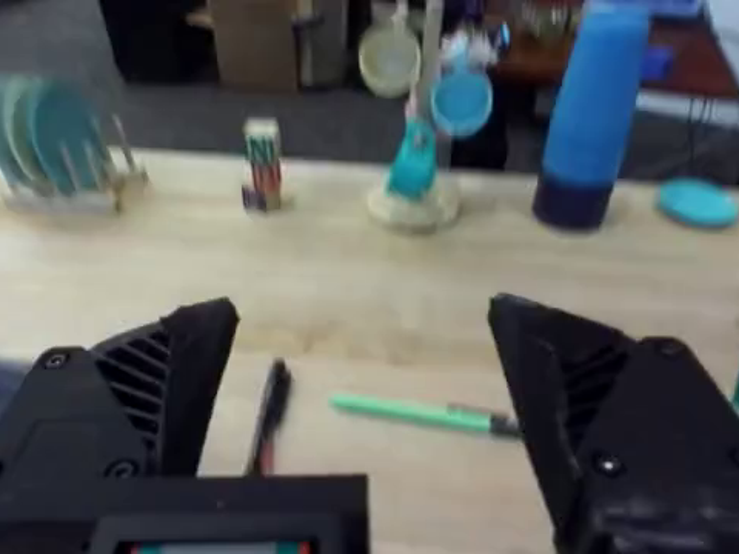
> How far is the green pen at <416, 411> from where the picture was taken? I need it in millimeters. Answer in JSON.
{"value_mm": 396}
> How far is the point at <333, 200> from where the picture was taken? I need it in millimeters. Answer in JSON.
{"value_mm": 622}
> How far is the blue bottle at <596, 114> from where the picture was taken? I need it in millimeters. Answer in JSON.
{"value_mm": 507}
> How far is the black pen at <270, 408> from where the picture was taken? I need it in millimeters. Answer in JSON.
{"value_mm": 398}
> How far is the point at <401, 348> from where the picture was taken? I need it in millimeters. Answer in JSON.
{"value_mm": 453}
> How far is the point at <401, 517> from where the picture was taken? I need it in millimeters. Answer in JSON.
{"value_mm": 345}
